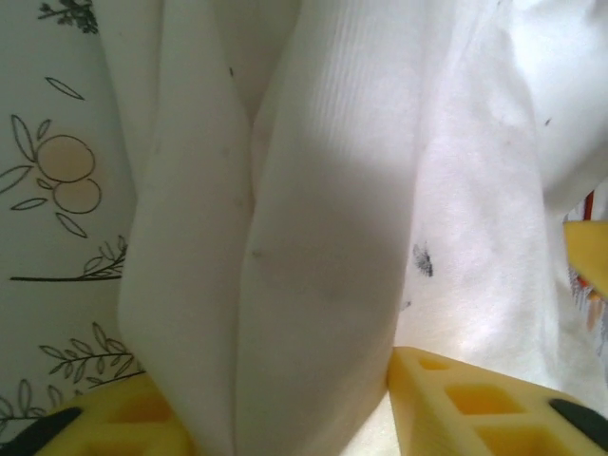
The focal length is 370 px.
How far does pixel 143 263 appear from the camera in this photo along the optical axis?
0.070 metres

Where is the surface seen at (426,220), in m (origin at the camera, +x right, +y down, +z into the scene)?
(0.036, -0.002, 0.112)

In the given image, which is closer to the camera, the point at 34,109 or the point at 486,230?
the point at 34,109

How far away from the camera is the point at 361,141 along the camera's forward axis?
0.240 ft

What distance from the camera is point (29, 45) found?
0.230ft

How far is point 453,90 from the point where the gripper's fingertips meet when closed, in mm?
91

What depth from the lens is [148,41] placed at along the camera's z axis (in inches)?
3.05

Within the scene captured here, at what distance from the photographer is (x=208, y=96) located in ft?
0.244

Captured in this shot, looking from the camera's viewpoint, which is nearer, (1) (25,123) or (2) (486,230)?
(1) (25,123)

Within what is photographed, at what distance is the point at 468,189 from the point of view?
4.70 inches

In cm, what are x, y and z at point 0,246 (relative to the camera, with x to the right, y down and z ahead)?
(-5.8, 0.3, 6.9)

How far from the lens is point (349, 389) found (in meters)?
0.080

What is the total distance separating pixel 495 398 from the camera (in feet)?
0.228

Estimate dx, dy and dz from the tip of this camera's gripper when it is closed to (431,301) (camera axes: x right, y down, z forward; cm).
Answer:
(3.6, -1.2, 1.9)

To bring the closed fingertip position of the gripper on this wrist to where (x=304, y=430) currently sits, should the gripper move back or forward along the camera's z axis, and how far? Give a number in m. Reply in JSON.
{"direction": "back", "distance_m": 0.020}

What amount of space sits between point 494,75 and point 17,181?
0.140 m

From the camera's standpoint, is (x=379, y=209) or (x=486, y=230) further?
(x=486, y=230)

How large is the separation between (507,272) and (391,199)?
75mm

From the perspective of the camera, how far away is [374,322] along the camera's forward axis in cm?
8.1

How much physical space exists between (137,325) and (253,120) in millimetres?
48

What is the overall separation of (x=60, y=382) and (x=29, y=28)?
7.1cm

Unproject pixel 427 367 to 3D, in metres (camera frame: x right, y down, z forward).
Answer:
(0.026, 0.030, 0.080)

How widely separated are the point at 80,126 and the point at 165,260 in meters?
0.035

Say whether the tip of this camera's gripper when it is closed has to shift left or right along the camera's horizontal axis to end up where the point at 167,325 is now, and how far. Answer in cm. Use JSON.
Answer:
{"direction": "left", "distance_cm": 2.8}
